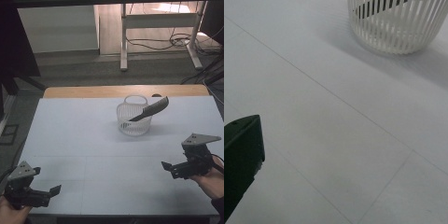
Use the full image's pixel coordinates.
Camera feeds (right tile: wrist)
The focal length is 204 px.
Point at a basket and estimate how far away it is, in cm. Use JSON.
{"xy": [400, 23], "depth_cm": 22.5}
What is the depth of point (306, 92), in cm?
25.2
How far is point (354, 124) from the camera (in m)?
0.23
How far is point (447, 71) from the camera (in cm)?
25.6
